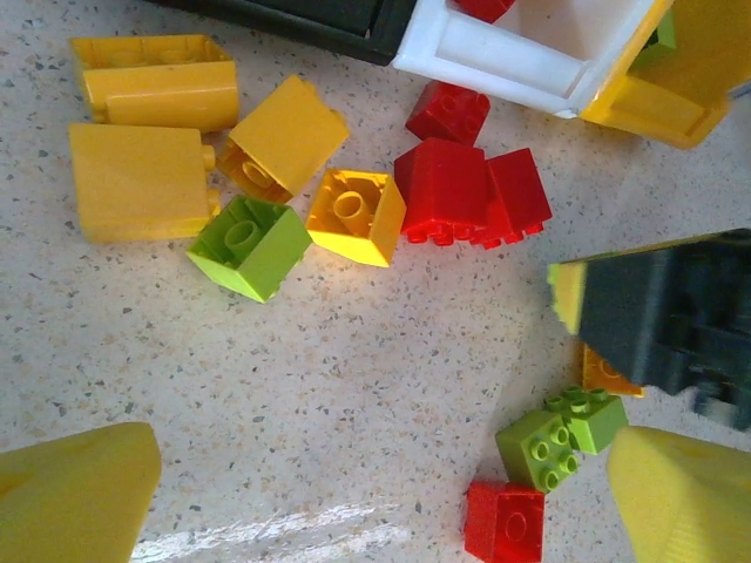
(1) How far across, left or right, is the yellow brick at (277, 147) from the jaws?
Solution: 1.5 inches left
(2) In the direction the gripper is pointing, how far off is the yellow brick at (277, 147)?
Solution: 4.1 inches
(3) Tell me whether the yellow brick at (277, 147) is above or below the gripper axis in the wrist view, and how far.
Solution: 1.6 inches up
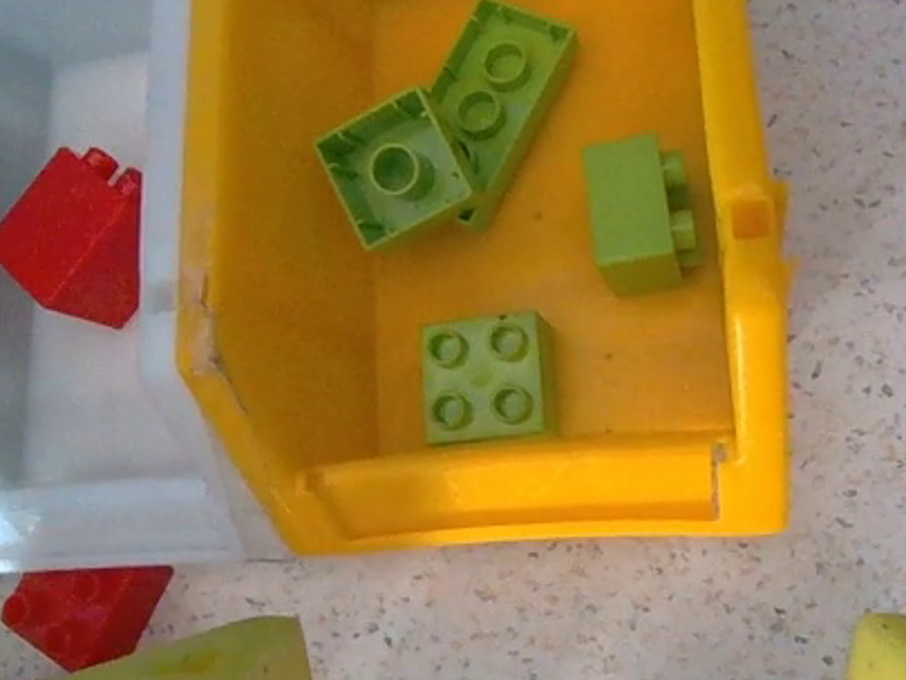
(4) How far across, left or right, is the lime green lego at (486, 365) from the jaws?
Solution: 0.8 inches left
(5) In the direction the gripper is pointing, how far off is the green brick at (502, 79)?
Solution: 7.3 inches
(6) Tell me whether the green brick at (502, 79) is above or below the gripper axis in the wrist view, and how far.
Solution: 1.1 inches up
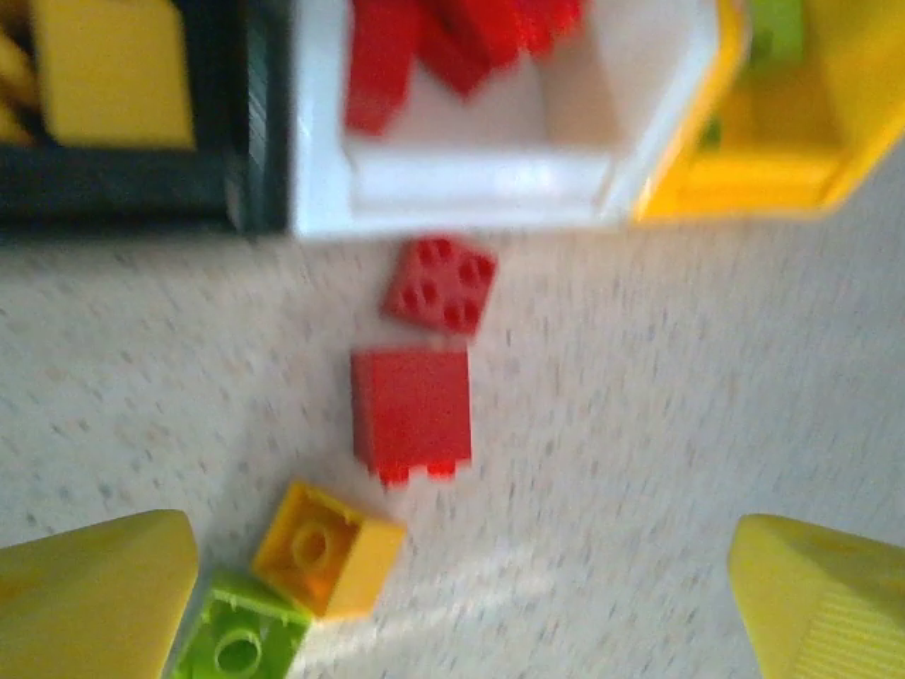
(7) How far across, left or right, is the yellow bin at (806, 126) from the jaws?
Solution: 6.2 inches right
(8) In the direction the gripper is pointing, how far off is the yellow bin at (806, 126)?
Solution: 8.0 inches
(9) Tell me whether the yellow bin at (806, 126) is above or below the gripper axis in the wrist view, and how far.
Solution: 1.8 inches up
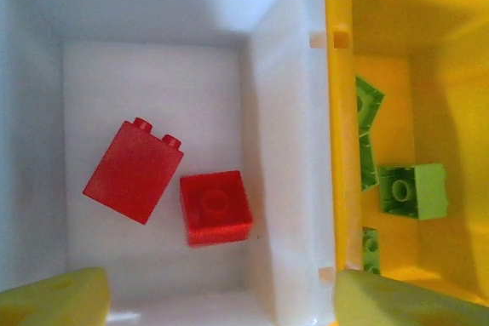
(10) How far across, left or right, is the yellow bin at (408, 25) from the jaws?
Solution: 3.8 inches right
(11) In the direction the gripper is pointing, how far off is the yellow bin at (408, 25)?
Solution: 4.7 inches
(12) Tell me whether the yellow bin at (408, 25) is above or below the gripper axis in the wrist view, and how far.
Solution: 2.3 inches up
